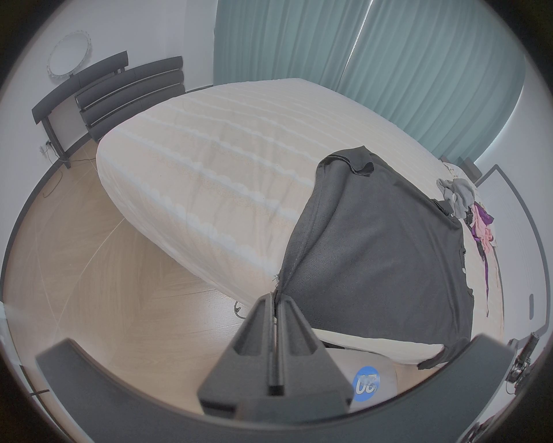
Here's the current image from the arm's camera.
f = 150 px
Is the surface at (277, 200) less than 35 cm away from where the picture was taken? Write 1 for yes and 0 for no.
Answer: 1
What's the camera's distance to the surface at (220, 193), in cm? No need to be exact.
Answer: 20
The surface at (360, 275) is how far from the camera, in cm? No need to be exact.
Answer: 16
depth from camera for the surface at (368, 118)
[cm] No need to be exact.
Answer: 64
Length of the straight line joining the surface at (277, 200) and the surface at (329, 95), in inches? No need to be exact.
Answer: 40
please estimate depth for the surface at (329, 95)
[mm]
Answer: 752
